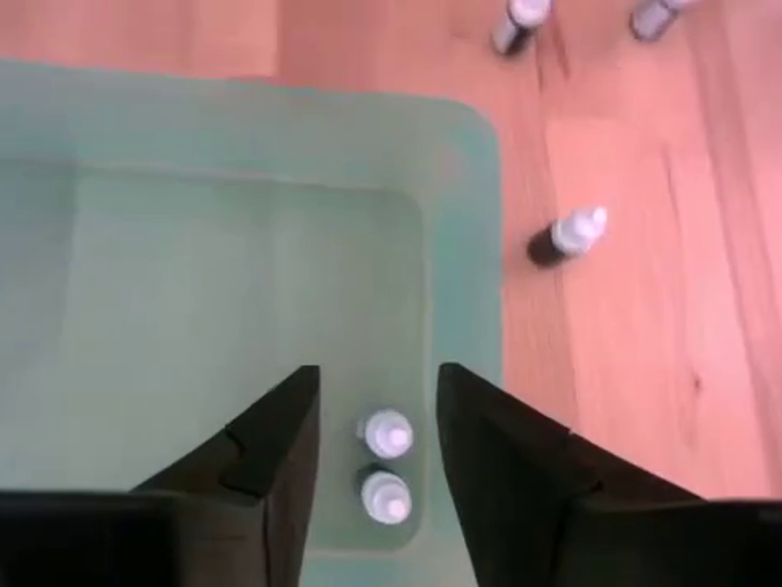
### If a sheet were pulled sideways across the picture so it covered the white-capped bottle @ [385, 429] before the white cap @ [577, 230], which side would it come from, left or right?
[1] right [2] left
2

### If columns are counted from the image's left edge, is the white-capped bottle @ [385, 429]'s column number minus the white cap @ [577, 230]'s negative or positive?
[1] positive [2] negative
2

